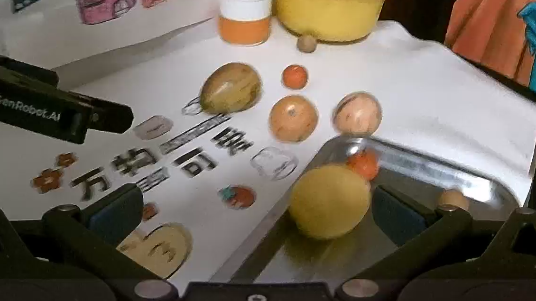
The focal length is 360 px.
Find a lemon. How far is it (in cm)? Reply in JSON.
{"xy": [329, 202], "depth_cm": 23.9}
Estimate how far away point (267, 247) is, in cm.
25.1
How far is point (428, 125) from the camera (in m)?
0.39
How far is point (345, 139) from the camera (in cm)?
34.7
